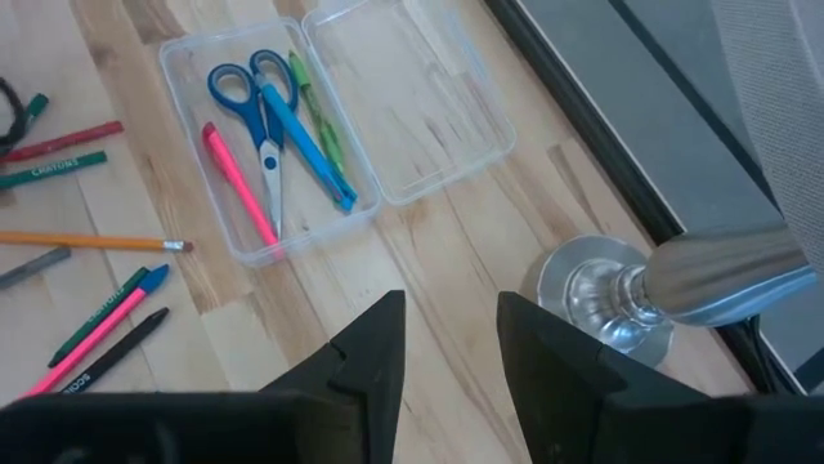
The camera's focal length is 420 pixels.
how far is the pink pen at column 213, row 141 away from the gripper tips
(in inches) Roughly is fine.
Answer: It measures 13in.
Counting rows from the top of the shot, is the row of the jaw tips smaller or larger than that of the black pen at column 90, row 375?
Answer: The row number is smaller for the jaw tips.
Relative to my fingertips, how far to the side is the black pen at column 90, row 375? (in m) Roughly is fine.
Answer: My estimate is 0.24m to the left.
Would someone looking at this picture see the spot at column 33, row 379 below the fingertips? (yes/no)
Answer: Yes.
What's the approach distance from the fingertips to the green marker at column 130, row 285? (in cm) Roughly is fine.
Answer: Around 19cm to go.
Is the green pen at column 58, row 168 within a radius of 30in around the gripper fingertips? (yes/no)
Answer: yes
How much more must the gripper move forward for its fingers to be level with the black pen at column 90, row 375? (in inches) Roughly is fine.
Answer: 6in from the fingertips.
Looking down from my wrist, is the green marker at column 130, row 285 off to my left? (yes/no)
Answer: yes
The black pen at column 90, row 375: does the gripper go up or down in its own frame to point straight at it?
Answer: In the tool frame, pointing straight at the black pen at column 90, row 375 requires the gripper to move down.
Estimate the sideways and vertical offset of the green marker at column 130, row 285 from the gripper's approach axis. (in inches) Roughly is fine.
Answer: Move the gripper 9in to the left and 4in down.
